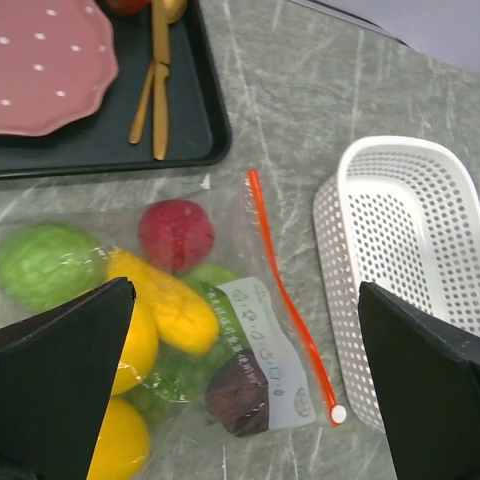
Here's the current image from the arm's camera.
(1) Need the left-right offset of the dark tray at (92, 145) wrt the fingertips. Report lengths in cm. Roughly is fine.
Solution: left 16 cm
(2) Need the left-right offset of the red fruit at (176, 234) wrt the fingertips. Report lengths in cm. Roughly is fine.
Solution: left 7 cm
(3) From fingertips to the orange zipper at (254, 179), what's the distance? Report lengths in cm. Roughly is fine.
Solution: 32 cm
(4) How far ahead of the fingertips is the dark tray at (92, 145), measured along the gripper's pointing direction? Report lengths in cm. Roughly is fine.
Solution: 23 cm
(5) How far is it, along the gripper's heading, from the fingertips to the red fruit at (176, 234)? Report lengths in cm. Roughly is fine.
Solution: 13 cm
